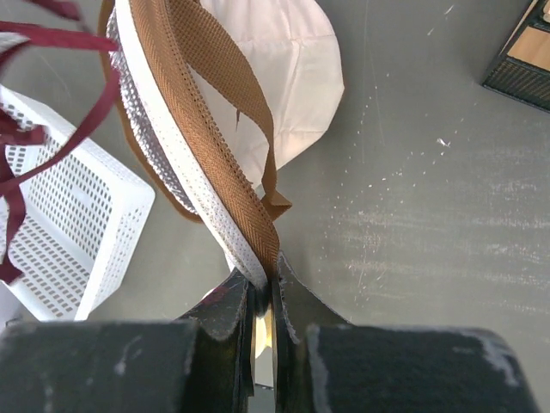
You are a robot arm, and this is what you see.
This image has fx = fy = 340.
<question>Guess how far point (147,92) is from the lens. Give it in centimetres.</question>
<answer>Estimated at 8.7 cm.</answer>
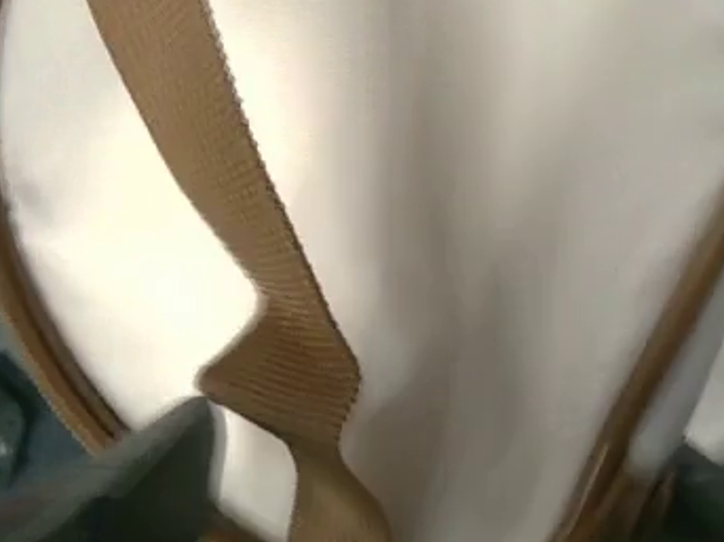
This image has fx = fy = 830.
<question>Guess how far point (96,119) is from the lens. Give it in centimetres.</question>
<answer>Estimated at 16.7 cm.</answer>
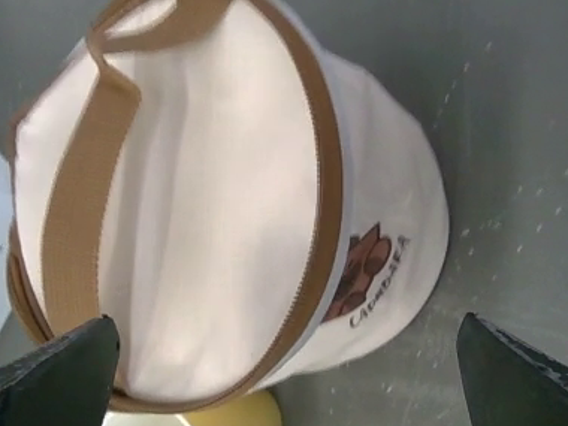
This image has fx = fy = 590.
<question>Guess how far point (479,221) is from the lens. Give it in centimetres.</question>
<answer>Estimated at 33.4 cm.</answer>
